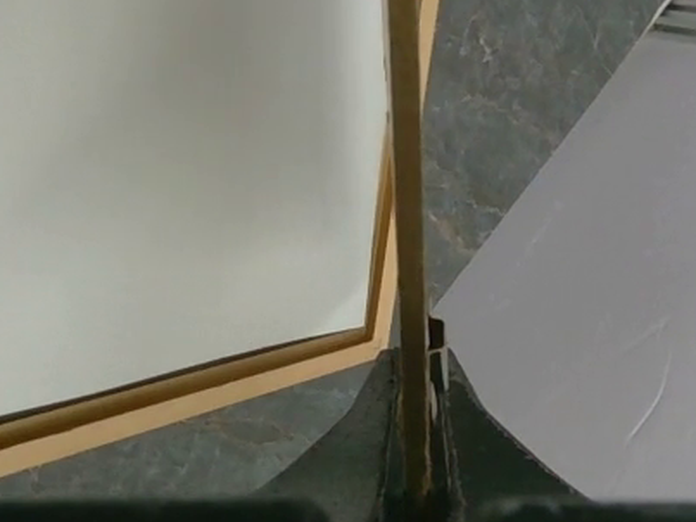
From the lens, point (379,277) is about 490 millimetres away.
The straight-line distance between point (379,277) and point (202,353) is 127 millimetres.
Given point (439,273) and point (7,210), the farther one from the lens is point (439,273).
